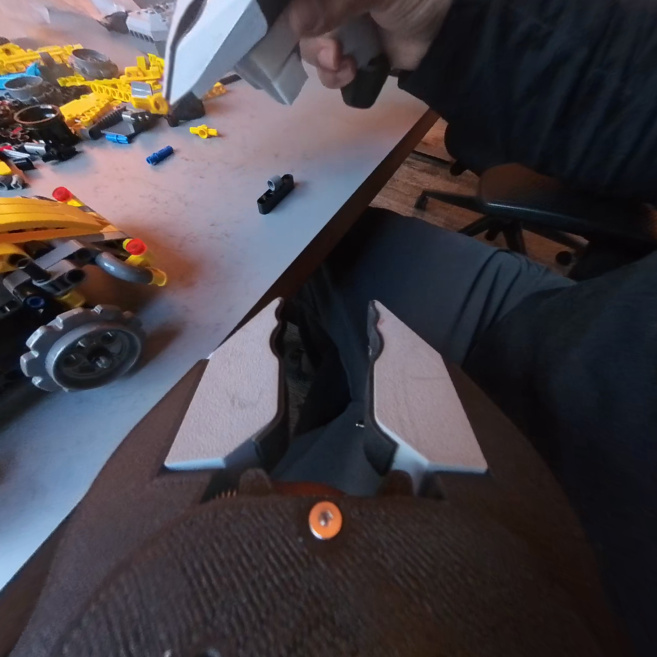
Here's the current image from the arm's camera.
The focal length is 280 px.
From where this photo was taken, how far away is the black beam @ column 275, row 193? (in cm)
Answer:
roughly 18.9 centimeters
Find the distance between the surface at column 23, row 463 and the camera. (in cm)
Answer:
roughly 11.0 centimeters
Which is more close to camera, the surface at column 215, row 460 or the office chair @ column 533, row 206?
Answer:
the surface at column 215, row 460
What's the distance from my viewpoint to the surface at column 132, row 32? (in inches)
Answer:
roughly 11.8 inches
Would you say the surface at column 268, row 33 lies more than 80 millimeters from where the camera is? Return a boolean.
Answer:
true
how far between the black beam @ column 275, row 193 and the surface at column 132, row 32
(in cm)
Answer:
roughly 31.0 centimeters
